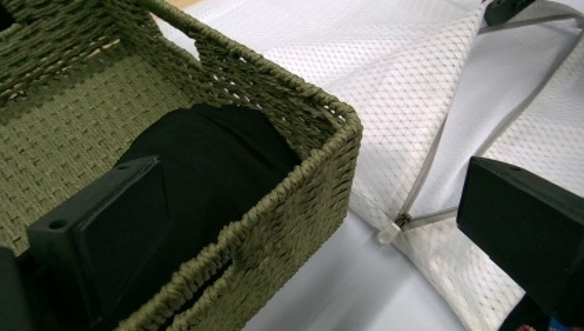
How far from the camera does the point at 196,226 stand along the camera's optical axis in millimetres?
172

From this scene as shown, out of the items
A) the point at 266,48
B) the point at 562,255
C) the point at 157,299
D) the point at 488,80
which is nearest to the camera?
the point at 562,255

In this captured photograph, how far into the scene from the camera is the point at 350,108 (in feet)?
0.47

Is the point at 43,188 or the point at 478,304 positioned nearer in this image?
the point at 478,304

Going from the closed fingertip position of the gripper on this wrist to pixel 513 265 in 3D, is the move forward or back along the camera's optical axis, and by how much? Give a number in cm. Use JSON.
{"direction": "back", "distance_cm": 3.7}

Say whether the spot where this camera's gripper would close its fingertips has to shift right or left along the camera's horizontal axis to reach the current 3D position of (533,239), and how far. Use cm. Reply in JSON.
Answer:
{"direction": "right", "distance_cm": 4.8}

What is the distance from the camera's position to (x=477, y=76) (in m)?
0.32

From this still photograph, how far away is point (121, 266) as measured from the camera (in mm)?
69

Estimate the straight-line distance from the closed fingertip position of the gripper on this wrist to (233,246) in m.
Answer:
0.04

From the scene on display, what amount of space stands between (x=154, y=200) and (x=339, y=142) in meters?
0.08

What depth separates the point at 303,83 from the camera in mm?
157

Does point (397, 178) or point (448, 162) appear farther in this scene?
point (448, 162)

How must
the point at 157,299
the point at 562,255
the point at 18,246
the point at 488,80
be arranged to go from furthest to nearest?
1. the point at 488,80
2. the point at 18,246
3. the point at 157,299
4. the point at 562,255

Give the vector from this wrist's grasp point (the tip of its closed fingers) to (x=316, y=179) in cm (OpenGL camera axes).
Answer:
(0.2, 0.1, -3.0)

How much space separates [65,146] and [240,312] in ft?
0.82

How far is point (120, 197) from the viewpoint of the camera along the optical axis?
0.07 metres

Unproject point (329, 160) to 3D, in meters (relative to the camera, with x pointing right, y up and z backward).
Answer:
(0.018, 0.002, -0.142)

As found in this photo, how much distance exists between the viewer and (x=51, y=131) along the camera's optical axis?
308mm

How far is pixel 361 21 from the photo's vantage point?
1.268ft

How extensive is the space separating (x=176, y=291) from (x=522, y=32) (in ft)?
1.47

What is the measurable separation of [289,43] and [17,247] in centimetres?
33.4

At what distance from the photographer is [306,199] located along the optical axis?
15.2 cm

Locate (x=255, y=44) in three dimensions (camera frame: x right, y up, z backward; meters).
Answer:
(-0.046, 0.150, -0.372)

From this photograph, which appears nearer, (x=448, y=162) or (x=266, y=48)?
(x=448, y=162)

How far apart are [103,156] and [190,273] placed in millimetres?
234

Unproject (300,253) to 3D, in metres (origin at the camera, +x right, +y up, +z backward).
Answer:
(0.006, -0.059, -0.203)

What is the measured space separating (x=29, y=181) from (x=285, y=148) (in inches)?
9.83
